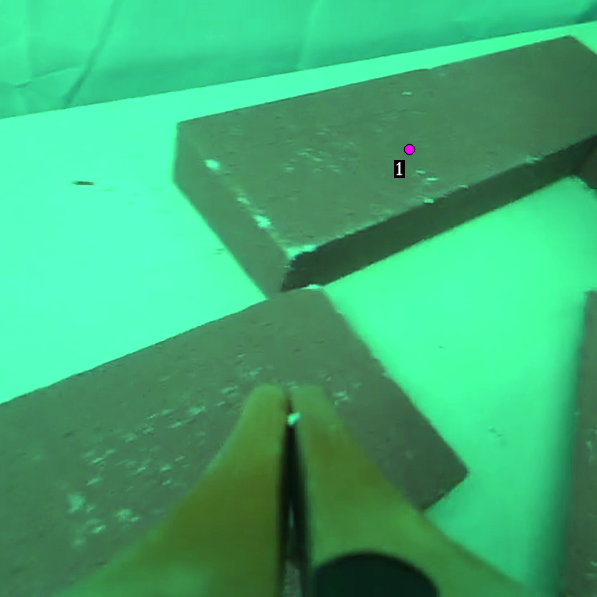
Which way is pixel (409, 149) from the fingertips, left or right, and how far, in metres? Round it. 0.09 m to the right
